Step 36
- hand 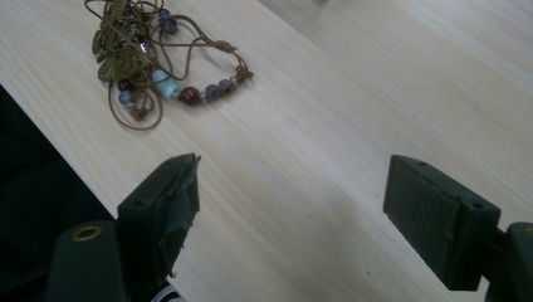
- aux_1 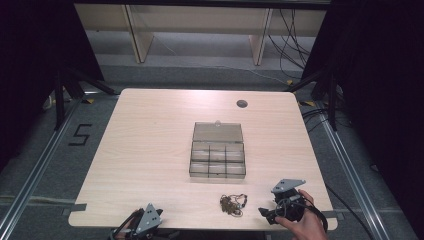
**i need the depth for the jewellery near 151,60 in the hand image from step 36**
13.9 cm

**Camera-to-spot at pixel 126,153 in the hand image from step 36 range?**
13.9 cm

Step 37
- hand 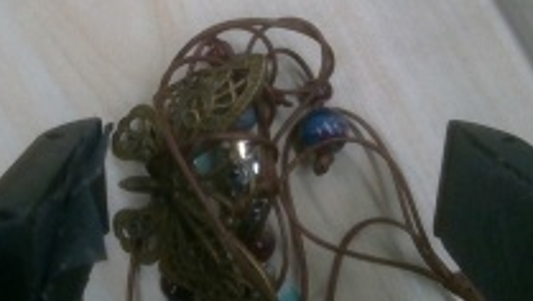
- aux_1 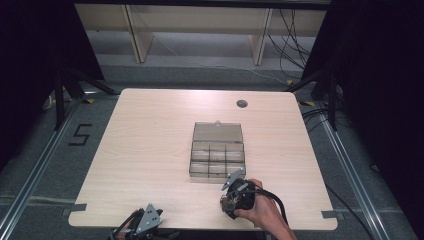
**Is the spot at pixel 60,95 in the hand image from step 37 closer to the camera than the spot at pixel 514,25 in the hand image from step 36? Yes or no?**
yes

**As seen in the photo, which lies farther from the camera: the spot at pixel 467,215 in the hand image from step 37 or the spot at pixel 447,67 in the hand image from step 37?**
the spot at pixel 447,67 in the hand image from step 37

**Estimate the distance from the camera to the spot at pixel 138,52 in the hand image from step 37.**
12.1 cm

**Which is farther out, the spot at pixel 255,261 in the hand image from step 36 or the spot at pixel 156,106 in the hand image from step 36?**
the spot at pixel 156,106 in the hand image from step 36

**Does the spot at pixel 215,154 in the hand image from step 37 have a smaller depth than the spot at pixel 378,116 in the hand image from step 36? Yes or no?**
yes

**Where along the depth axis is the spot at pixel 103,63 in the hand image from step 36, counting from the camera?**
14.5 cm

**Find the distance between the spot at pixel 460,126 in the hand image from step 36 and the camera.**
13.8 cm

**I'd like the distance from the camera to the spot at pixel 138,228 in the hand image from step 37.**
11.3 cm

